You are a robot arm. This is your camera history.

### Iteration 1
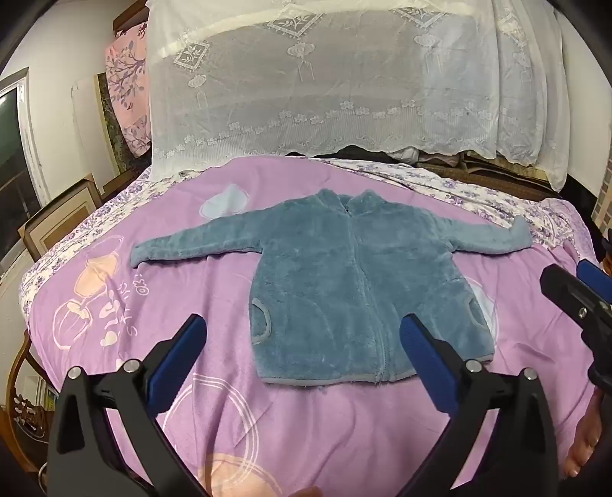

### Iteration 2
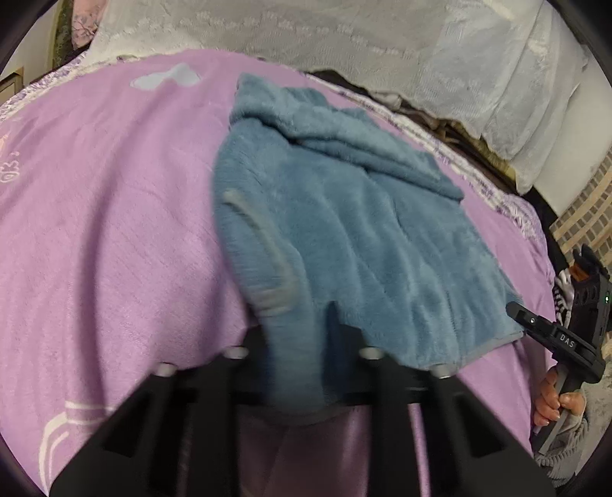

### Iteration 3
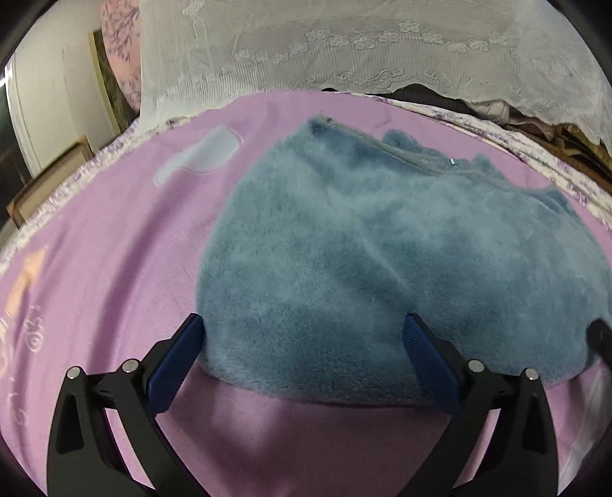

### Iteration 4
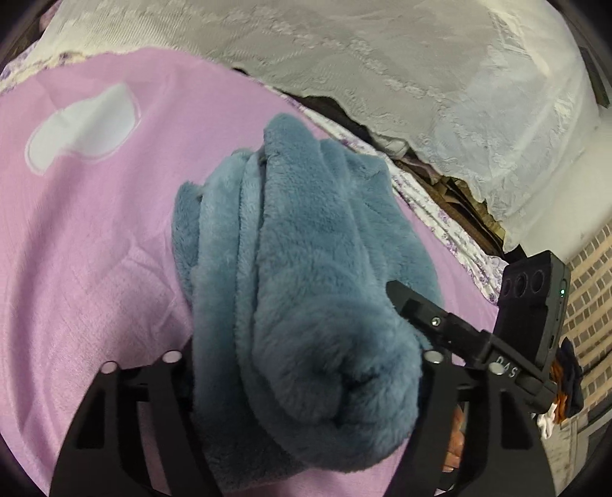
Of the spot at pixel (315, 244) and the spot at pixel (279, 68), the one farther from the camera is the spot at pixel (279, 68).
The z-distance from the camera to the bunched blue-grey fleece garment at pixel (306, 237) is 3.5 in.
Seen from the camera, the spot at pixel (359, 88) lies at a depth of 17.7 in.
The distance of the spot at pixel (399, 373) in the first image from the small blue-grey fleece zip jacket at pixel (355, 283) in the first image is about 6.1 in.
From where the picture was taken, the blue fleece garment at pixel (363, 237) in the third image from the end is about 6.3 in away.
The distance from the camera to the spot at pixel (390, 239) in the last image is 5.6 in.
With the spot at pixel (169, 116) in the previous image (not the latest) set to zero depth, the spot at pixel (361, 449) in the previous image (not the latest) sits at -19.8 in.
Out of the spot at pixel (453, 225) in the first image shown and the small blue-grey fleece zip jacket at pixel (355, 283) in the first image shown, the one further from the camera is the spot at pixel (453, 225) in the first image shown.
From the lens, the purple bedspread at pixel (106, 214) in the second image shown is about 3.9 in away.
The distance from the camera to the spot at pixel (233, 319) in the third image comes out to 4.0 in.
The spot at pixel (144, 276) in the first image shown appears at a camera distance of 14.9 in.
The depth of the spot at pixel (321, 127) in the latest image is 16.0 in.
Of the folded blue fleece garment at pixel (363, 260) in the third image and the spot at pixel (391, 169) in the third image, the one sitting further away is the spot at pixel (391, 169) in the third image.
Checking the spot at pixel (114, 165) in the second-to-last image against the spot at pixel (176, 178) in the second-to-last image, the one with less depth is the spot at pixel (176, 178) in the second-to-last image.
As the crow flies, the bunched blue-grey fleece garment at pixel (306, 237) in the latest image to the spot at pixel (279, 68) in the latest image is 21.0 in.
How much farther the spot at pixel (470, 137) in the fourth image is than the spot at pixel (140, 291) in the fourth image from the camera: 14.2 in.
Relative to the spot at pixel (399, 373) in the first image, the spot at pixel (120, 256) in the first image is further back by 8.5 in.
